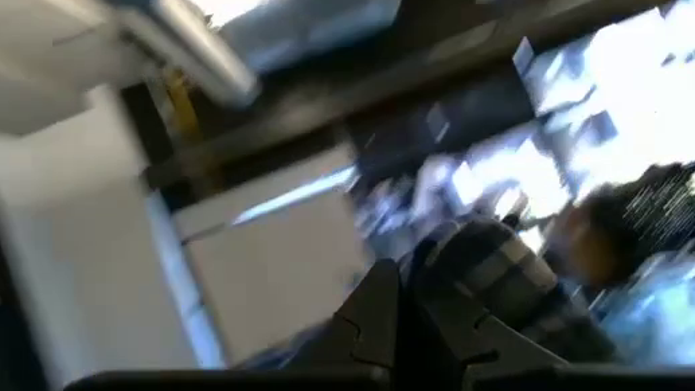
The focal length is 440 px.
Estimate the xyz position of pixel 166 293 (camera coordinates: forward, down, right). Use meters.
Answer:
(3.208, 0.721, -1.328)

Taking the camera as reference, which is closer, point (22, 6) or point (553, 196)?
point (22, 6)

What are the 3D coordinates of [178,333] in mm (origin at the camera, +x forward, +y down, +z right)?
(3172, 1008, -1230)

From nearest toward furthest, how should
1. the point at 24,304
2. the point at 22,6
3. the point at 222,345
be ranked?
the point at 24,304 < the point at 22,6 < the point at 222,345

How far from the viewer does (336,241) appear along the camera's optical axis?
316.6 cm

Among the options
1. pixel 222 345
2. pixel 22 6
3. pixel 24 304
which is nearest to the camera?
pixel 24 304

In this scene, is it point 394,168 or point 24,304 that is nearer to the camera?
point 24,304

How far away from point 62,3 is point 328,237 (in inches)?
80.94

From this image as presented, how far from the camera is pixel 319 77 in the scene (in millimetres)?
3475

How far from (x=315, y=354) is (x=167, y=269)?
3478mm

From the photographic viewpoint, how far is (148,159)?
135.48 inches

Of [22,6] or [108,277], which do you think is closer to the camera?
[22,6]

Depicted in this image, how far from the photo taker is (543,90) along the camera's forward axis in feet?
10.96

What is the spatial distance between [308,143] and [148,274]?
1548 millimetres

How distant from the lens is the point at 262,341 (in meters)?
3.02

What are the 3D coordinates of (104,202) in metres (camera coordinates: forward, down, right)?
(3.266, 0.052, -1.802)

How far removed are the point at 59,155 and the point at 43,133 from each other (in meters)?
0.20

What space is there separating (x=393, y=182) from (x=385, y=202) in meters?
0.17

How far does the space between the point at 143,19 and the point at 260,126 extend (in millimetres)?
2020

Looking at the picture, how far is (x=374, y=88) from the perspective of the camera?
343.8cm

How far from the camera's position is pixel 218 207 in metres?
3.43

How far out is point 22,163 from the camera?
328.9cm

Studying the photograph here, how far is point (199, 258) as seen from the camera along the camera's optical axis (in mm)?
3058
